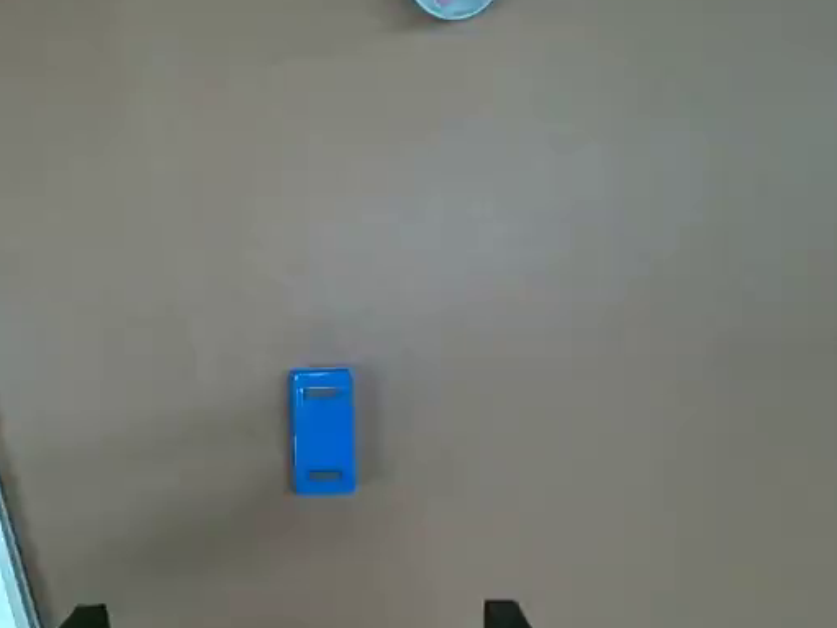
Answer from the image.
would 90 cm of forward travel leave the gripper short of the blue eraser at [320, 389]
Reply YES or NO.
NO

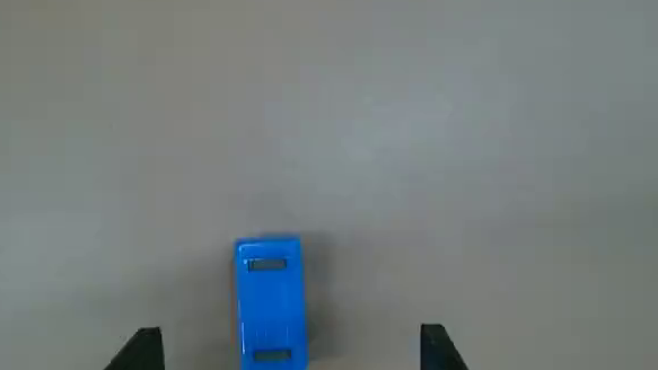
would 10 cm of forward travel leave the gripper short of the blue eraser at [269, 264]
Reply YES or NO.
YES

